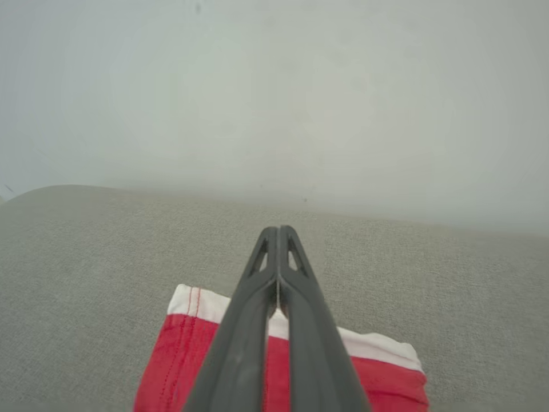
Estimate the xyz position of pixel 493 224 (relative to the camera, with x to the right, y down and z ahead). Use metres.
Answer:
(0.383, 0.031, 0.460)

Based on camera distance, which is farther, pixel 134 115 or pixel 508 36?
pixel 134 115

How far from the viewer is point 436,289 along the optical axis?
0.805 feet

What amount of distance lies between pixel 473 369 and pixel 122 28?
661 mm

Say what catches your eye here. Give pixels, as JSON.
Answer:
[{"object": "garment", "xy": [173, 367]}]

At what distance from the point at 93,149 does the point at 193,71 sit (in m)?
0.350

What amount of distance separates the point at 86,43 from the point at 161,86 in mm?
159

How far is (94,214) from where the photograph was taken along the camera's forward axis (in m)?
0.419

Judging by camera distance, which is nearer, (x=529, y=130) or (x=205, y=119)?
(x=529, y=130)

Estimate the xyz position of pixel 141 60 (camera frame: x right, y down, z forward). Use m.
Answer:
(-0.235, -0.257, 0.518)

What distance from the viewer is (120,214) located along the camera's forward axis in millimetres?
414

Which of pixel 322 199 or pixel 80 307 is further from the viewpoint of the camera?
pixel 322 199

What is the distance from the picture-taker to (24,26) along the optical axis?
1.813 ft

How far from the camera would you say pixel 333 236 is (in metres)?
0.328

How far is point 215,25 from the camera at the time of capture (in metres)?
0.446

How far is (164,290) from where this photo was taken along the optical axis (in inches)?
10.83

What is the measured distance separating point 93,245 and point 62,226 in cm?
9.2

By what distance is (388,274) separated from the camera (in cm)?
26.7
